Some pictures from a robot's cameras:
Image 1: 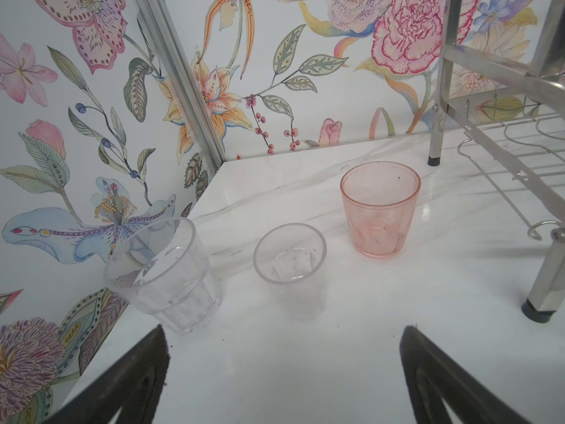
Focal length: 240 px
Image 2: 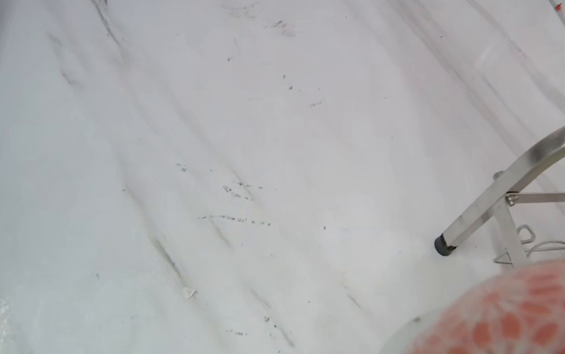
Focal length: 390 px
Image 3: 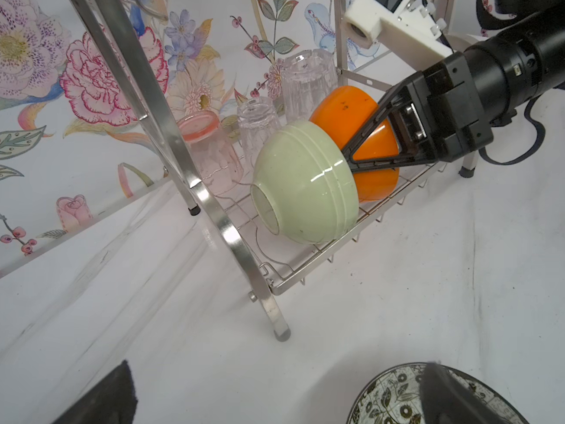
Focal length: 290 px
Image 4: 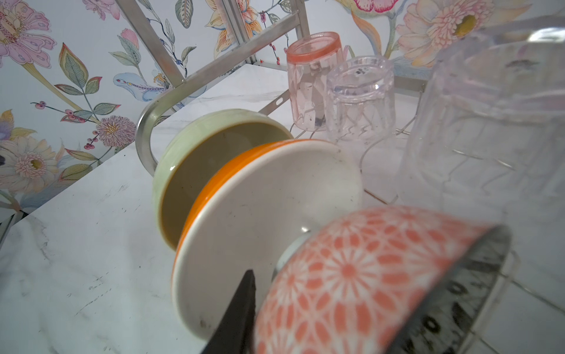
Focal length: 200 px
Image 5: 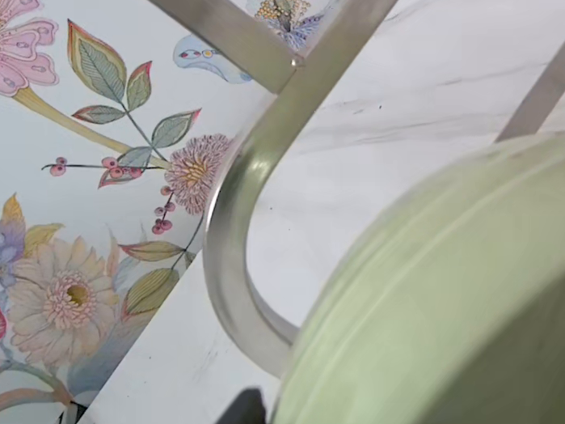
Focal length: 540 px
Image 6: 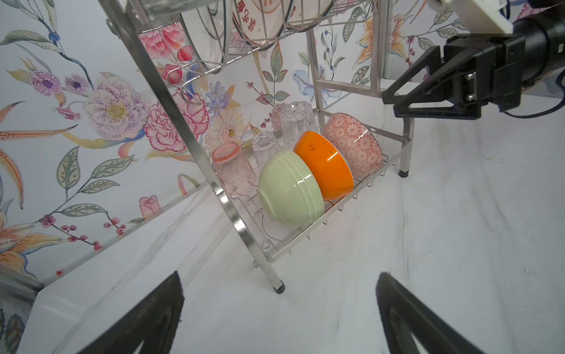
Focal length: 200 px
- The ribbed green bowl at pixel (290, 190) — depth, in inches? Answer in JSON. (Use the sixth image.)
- {"value_in": 10.2}
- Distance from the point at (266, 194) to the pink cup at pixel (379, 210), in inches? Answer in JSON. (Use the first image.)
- {"value_in": 9.1}
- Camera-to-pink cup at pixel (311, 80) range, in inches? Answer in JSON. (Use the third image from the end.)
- {"value_in": 8.0}
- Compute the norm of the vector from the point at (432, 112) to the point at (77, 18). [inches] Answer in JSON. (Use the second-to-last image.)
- {"value_in": 15.1}
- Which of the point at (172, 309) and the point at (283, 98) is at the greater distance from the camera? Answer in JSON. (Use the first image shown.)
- {"value": "point at (283, 98)"}
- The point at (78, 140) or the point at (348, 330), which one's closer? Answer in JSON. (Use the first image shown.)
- {"value": "point at (348, 330)"}
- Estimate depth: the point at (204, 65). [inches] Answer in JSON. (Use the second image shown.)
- {"value_in": 14.1}
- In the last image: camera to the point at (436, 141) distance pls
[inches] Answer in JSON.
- {"value_in": 17.4}
